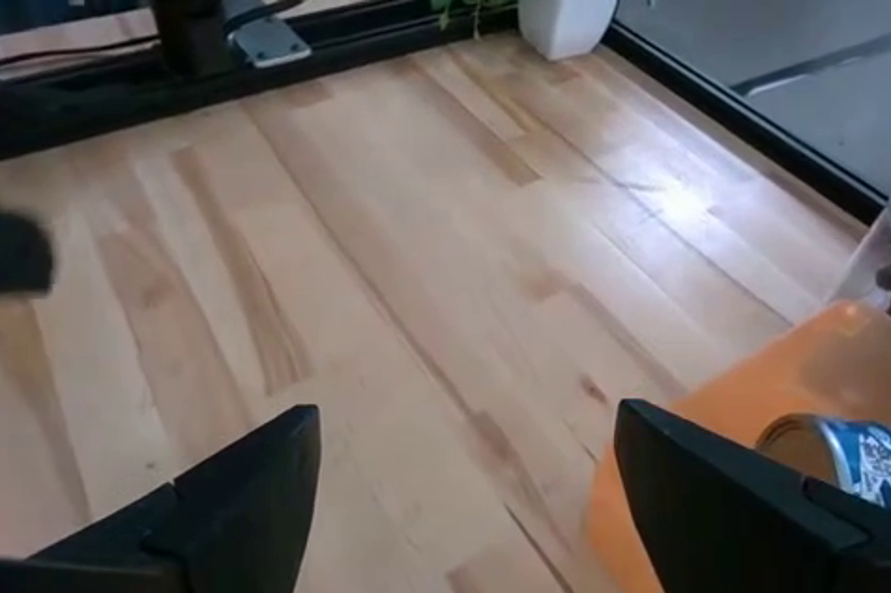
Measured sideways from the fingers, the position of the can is sixteen centimetres right.
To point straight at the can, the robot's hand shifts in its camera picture down.
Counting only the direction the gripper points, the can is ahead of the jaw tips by eleven centimetres.
